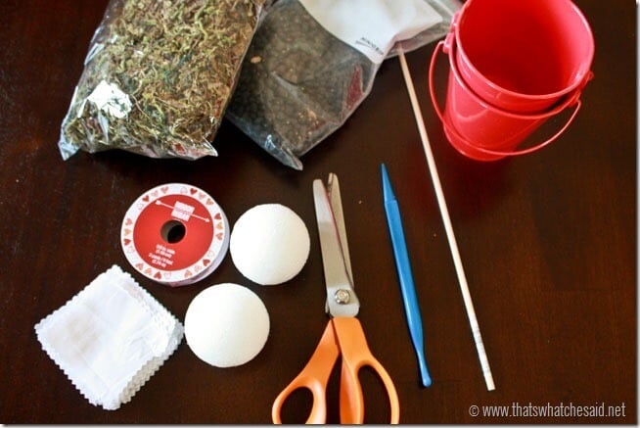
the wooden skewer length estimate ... 30.9 centimeters
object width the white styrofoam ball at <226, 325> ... 7.1 centimeters
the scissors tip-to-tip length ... 20.8 centimeters
